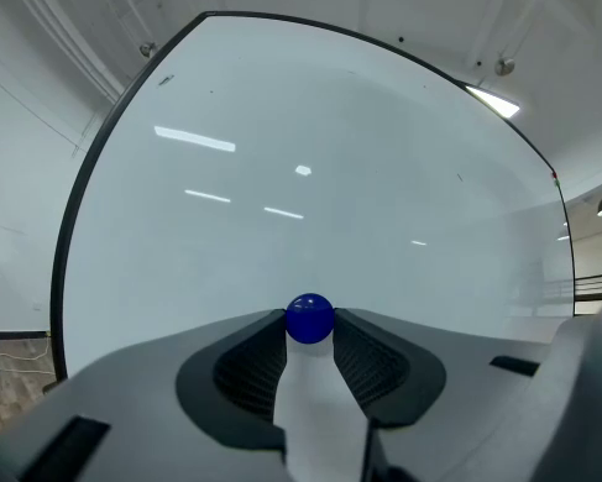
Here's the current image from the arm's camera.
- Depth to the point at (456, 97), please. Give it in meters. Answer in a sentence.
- It's 0.211 m away.
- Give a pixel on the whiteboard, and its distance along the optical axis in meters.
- (328, 187), 0.148 m
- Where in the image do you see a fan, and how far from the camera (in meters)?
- No fan in view, so I can't say.
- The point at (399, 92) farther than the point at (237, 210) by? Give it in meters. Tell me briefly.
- 0.047 m farther.
